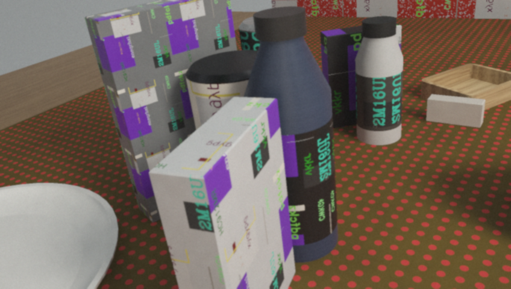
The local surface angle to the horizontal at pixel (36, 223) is 0 degrees.
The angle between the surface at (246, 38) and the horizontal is 90 degrees.
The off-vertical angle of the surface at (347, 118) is 0 degrees.
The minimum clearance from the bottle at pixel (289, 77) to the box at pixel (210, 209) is 9 millimeters.
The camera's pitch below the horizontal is 27 degrees.
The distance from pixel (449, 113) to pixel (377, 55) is 113 millimeters.
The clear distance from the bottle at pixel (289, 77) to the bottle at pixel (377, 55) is 127 millimeters.
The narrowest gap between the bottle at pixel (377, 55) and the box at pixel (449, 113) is 36 millimeters.
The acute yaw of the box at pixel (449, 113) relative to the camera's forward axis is 53 degrees.
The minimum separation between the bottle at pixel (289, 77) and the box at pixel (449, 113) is 197 millimeters.
